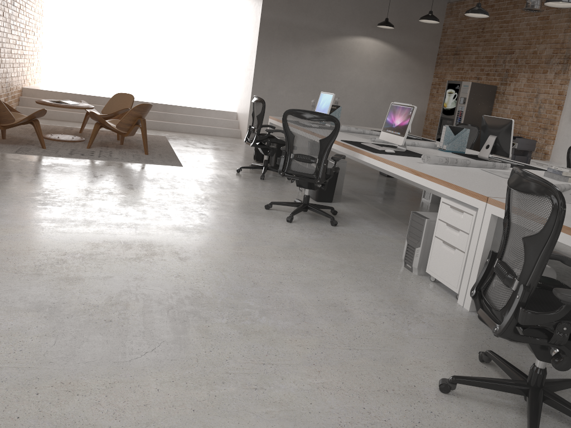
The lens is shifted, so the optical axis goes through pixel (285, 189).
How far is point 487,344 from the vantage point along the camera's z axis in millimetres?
2842

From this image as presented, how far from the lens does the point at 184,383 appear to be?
6.91 feet

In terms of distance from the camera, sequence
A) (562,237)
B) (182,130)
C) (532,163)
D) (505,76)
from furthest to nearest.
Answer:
1. (182,130)
2. (505,76)
3. (532,163)
4. (562,237)

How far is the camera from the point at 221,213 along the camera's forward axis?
4.76m

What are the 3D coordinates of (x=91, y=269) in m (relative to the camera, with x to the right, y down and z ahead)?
(-1.22, 0.51, 3.11)

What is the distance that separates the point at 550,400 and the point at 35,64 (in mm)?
12059

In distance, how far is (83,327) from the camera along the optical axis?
2431 mm

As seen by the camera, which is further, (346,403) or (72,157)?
(72,157)

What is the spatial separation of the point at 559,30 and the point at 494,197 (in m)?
6.53

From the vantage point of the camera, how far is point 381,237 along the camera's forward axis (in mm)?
4726

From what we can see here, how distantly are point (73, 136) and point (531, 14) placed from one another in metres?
8.11

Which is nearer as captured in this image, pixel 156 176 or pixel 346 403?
pixel 346 403

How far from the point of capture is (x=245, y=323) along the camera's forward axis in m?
2.69

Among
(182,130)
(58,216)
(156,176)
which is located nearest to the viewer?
(58,216)

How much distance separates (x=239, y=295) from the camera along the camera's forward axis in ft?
9.96

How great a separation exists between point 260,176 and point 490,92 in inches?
208

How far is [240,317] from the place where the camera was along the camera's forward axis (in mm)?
2754

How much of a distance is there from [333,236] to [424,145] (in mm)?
2172

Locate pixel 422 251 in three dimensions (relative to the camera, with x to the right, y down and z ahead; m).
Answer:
(1.05, 0.48, 3.78)

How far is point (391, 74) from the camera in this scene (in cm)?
1114

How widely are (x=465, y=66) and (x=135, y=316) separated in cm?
964

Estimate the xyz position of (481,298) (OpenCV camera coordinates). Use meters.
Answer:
(0.92, 0.52, 2.32)

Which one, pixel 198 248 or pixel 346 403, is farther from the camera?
pixel 198 248
